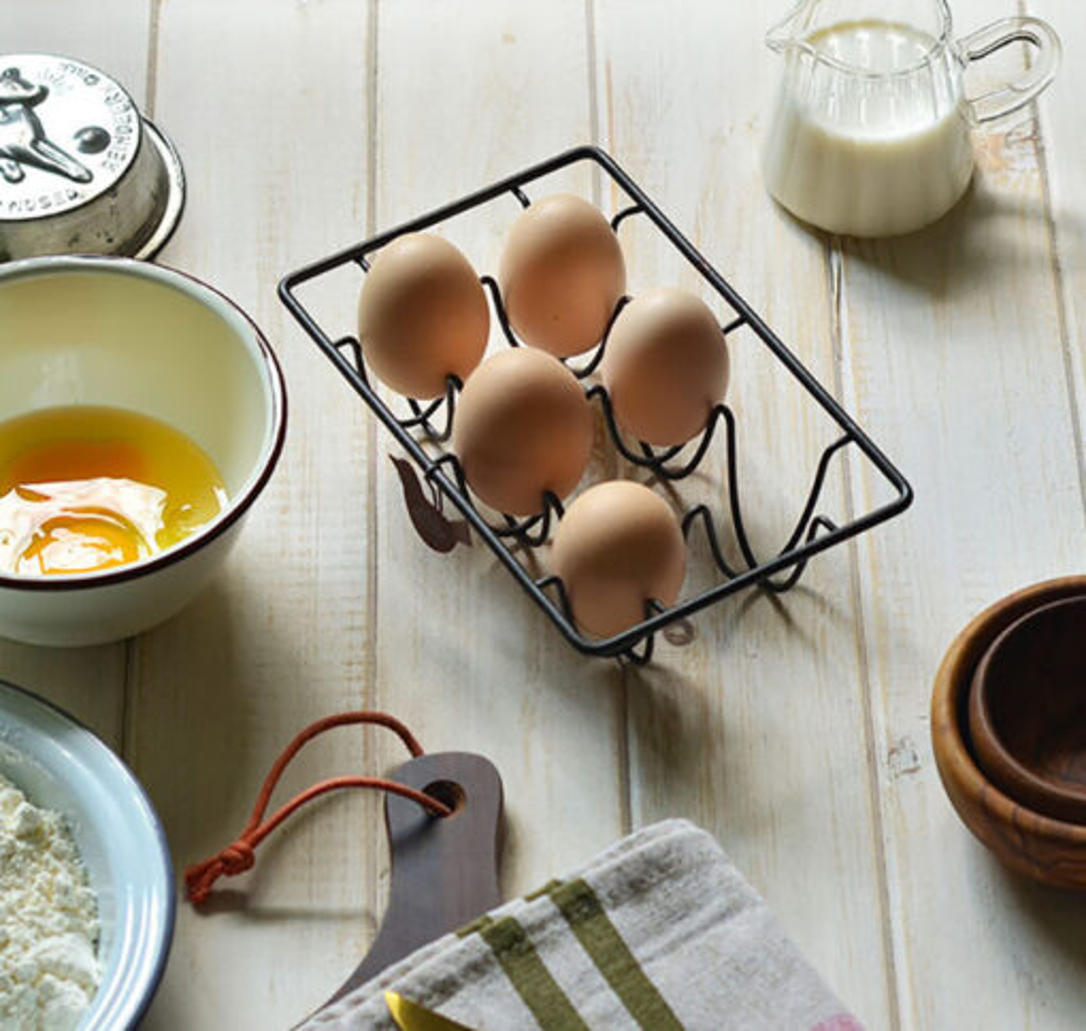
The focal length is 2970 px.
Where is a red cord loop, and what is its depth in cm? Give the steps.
Position in the image: (316, 791)
Edge pixels: (186, 878), (409, 731)
Size in pixels = √((409 − 186)² + (878 − 731)²) = 267 px
True size ≈ 8.3 cm
Depth = focal length × true size / size in pixels = 2970 × 8.3 / 267 = 92.3 cm
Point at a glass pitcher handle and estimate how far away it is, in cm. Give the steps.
Position in the image: (1029, 77)
Edge pixels: (980, 122), (1038, 18)
Size in pixels = √((1038 − 980)² + (122 − 18)²) = 119 px
True size ≈ 4.4 cm
Depth = focal length × true size / size in pixels = 2970 × 4.4 / 119 = 109.8 cm
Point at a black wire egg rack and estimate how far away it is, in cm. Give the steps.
Position in the image: (654, 463)
Edge pixels: (305, 267), (825, 548)
Size in pixels = √((825 − 305)² + (548 − 267)²) = 591 px
True size ≈ 19.9 cm
Depth = focal length × true size / size in pixels = 2970 × 19.9 / 591 = 100.0 cm
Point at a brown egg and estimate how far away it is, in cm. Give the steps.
Position in the image: (522, 431)
Edge pixels: (518, 514), (524, 348)
Size in pixels = √((524 − 518)² + (514 − 348)²) = 166 px
True size ≈ 5.3 cm
Depth = focal length × true size / size in pixels = 2970 × 5.3 / 166 = 94.8 cm
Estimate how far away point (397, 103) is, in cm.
113.5
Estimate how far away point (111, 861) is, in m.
0.888
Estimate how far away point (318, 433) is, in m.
1.039
